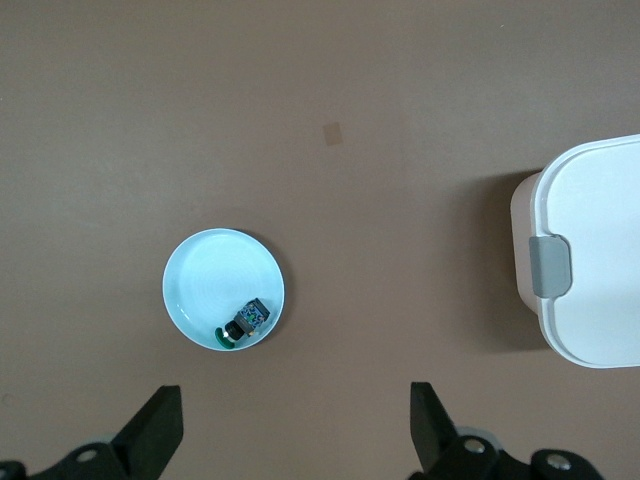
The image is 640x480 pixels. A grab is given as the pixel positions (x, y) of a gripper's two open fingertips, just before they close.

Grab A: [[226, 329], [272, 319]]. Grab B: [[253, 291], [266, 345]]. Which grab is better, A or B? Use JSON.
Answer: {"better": "B", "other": "too_narrow"}

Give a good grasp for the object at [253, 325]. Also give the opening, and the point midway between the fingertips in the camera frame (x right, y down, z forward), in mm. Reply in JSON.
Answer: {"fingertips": [[235, 304], [262, 344]], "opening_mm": 75, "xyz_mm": [-112, 122, 587]}

